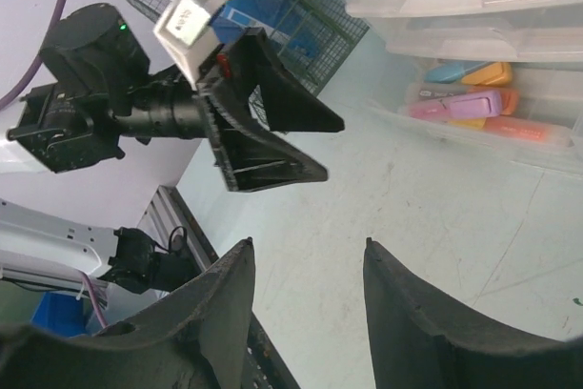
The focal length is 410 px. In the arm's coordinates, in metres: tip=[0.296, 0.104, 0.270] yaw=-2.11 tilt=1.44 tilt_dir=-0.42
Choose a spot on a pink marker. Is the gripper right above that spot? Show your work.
Pink marker: at (479, 104)
Where the gripper would land: (540, 339)
Error right in the image: about 0.014 m (as if seen from straight overhead; perspective puts the point's pixel left of the landing spot)
Error up in the image: about 0.193 m
Image right, in the arm's axes = (cos(yaw), sin(yaw)) = (cos(-2.11), sin(-2.11)) = (-0.513, -0.858)
Image up, in the arm's axes = (-sin(yaw), cos(yaw)) = (0.858, -0.513)
Move = error right * image right + error up * image up = 0.014 * (-0.513, -0.858) + 0.193 * (0.858, -0.513) = (0.158, -0.111) m
Target = tip + move = (0.296, 0.104) + (0.158, -0.111) = (0.454, -0.007) m
Length of the move = sqrt(0.158^2 + (-0.111)^2) = 0.193 m
Lined up (within 0.02 m)? 0.193 >= 0.02, so no
